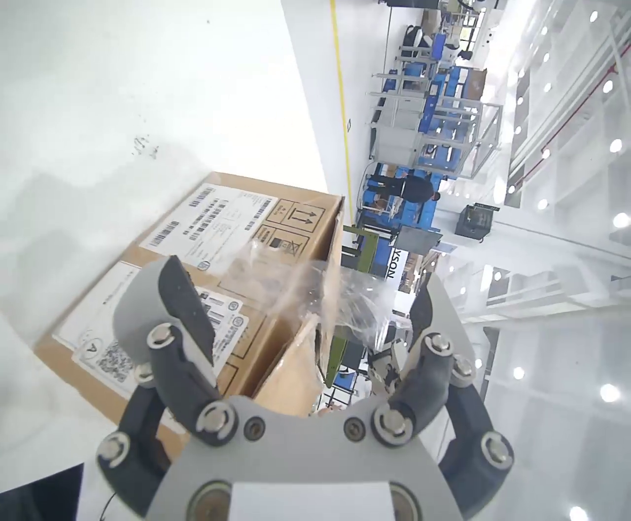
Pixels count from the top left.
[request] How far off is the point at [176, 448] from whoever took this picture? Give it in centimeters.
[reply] 12.2 cm.
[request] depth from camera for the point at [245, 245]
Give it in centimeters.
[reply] 20.4 cm.
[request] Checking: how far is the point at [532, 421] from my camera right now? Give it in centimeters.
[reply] 443.3 cm.
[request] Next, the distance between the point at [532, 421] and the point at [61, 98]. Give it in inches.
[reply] 287.4 in.
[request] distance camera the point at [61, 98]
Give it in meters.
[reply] 0.139 m.
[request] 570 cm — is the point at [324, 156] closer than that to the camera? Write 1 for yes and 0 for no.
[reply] 1
